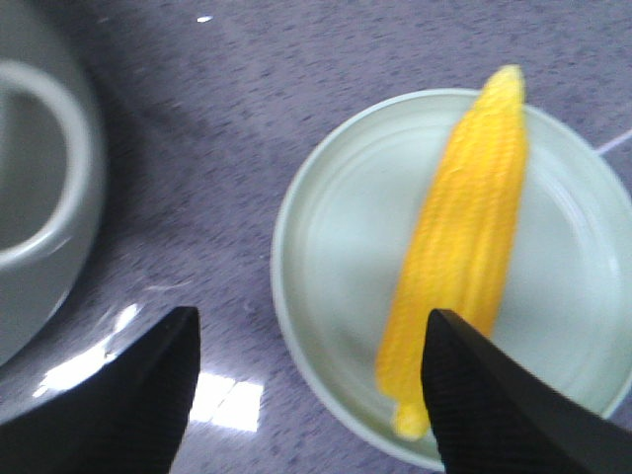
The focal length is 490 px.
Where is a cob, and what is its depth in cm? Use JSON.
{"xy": [464, 237], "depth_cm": 23.0}
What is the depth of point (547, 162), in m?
0.274
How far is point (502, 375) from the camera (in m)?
0.087
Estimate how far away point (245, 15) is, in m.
0.303
